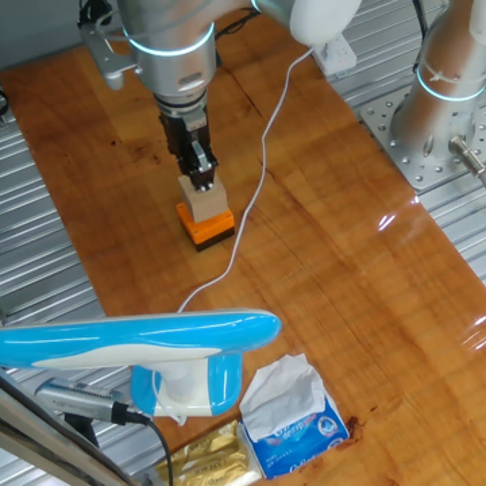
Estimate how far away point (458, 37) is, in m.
0.969
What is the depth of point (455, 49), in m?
0.989
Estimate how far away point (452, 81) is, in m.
1.045
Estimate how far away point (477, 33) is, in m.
0.944
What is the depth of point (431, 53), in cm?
103.4
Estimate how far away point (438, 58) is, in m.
1.025
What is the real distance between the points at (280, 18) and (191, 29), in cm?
9.6
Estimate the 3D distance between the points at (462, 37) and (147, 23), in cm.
53.2
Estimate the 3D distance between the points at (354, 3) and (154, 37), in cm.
21.3
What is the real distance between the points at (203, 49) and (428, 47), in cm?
48.1
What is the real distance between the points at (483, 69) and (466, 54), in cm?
5.8
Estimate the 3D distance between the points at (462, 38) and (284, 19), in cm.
43.3
